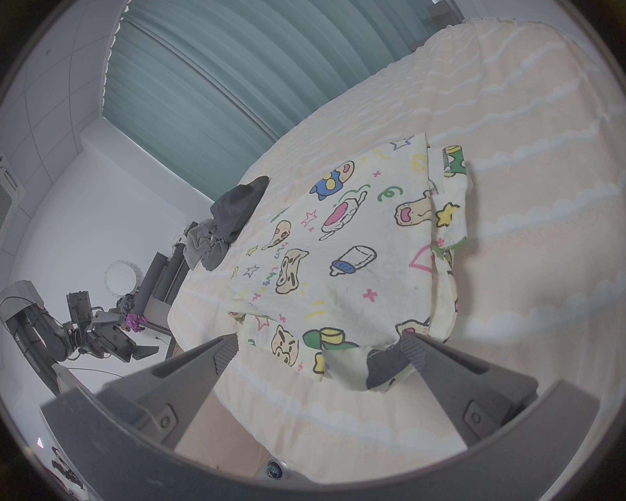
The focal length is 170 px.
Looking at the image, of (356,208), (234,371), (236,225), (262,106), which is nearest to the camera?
(356,208)

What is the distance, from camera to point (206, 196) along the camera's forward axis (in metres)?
2.418

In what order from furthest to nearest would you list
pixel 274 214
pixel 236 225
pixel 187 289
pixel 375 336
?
pixel 187 289 > pixel 236 225 > pixel 274 214 > pixel 375 336

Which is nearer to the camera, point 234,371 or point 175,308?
point 234,371

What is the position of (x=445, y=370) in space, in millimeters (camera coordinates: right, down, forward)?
(51, 46, 48)

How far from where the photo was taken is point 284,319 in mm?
133

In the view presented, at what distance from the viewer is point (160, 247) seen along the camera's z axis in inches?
78.24

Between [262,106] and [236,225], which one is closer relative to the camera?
[236,225]

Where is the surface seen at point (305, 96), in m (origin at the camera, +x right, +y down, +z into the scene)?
(-0.061, -1.274, 1.148)

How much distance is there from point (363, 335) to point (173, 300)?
103.22 inches

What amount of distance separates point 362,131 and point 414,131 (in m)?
0.160

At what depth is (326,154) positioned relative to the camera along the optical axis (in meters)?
0.388

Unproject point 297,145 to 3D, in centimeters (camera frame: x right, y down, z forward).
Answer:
(-6.8, -44.4, 67.0)

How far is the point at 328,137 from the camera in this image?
464 millimetres

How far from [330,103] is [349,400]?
123.8cm

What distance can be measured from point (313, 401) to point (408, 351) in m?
0.106

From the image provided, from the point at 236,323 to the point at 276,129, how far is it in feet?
5.790

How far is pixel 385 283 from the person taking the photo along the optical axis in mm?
103

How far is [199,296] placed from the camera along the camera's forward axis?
509 millimetres

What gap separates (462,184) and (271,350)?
0.798 ft

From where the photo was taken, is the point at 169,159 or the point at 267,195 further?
the point at 169,159

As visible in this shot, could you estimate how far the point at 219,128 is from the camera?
146.5 centimetres

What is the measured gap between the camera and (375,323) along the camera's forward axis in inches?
3.77
